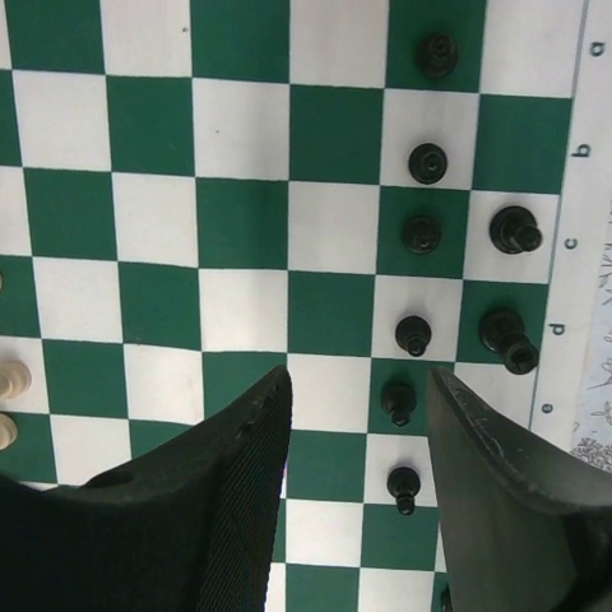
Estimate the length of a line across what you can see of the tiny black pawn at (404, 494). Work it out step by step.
Physical size: about 2.1 cm
Edge pixels: (404, 467), (404, 514)
Size in pixels = 514 - 467 = 47 px
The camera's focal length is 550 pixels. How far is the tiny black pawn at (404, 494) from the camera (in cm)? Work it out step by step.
Distance from the camera = focal length * physical size / size in pixels = 550 * 2.1 / 47 = 24.6 cm
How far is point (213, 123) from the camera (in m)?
0.22
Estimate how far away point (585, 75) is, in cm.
21.1
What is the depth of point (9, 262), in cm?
23.5
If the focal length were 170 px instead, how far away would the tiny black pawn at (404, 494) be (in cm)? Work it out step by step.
Distance from the camera = focal length * physical size / size in pixels = 170 * 2.1 / 47 = 7.6 cm
